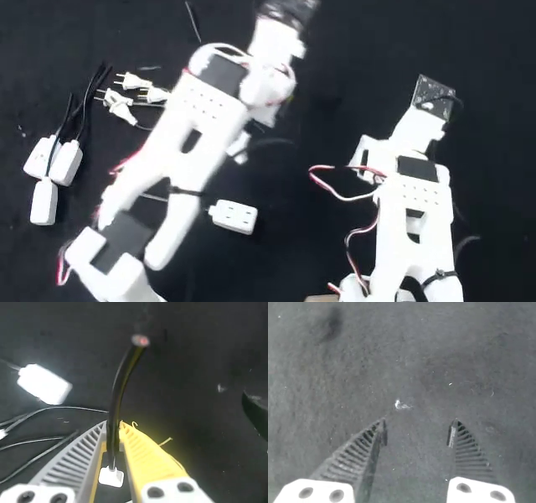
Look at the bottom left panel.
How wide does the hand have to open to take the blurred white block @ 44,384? About 3.5 centimeters, judging by the image.
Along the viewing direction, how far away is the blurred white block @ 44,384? I'd estimate 23.1 centimeters.
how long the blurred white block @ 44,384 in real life Somewhere around 6.6 centimeters.
